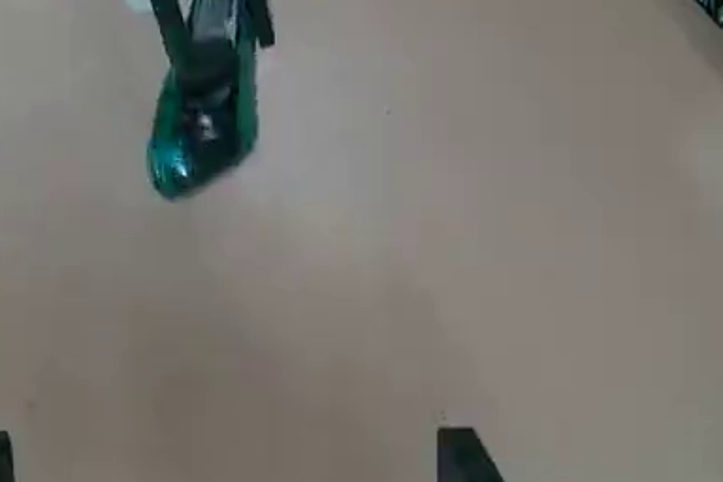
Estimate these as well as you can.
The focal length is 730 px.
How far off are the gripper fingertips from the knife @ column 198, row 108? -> approximately 13.8 centimeters
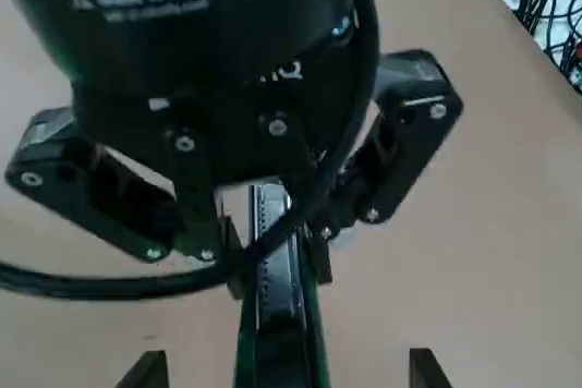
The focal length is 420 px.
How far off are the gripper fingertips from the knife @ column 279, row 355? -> approximately 2.4 centimeters
